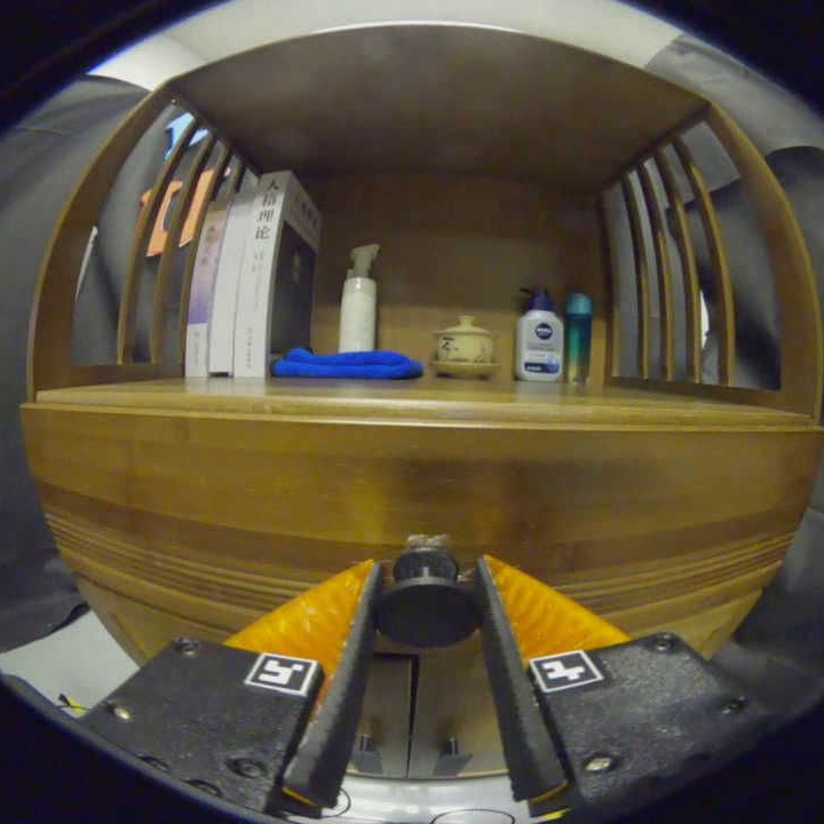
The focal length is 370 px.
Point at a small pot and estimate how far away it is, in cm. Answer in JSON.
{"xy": [461, 341], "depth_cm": 41.0}
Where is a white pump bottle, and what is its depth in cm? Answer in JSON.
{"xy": [359, 287], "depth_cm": 42.6}
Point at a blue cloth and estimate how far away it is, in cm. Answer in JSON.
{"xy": [350, 364], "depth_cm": 34.9}
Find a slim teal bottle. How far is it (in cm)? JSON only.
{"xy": [579, 304], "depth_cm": 45.3}
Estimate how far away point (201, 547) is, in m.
0.145
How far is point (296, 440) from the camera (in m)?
0.140
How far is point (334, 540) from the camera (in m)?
0.146
